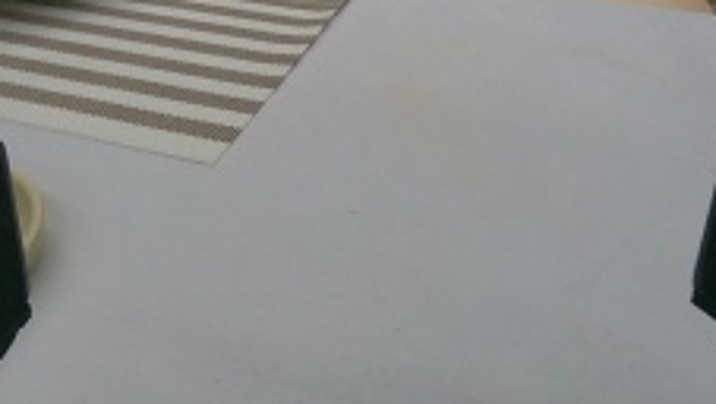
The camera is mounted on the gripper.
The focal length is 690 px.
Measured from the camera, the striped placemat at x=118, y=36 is 13in away.
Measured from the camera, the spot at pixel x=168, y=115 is 11in away.
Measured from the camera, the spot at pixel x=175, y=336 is 7in away.
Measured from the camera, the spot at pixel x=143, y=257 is 8in away.
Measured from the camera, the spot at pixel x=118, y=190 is 9in away.
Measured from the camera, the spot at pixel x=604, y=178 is 10in away.
